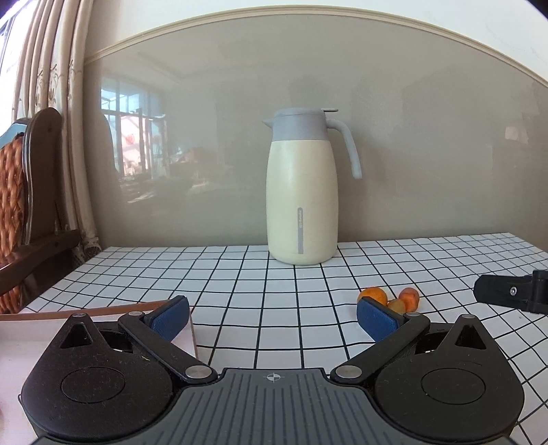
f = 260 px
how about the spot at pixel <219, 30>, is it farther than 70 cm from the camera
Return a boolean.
False
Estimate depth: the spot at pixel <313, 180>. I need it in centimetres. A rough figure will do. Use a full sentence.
In this image, the depth of the spot at pixel <313, 180> is roughly 40 cm.
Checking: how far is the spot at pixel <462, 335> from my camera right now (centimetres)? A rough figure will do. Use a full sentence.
Relative to the camera, the spot at pixel <462, 335> sits at a depth of 7 cm.
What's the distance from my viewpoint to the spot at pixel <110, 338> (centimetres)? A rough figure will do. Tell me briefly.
The depth at the spot at pixel <110, 338> is 8 cm.
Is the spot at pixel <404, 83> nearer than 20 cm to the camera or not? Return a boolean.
False
